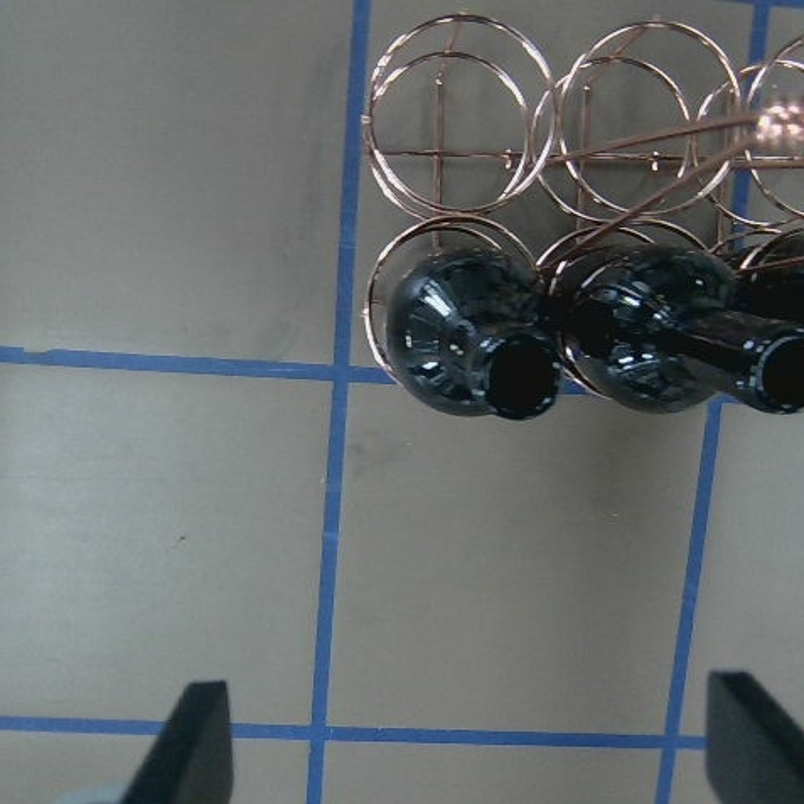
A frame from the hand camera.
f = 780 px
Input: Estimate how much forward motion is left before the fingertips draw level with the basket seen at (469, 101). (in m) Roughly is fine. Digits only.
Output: 0.33
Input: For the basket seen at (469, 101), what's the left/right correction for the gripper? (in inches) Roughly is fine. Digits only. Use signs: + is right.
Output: 1
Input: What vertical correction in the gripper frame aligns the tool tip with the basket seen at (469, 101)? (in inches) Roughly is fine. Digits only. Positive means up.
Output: 8
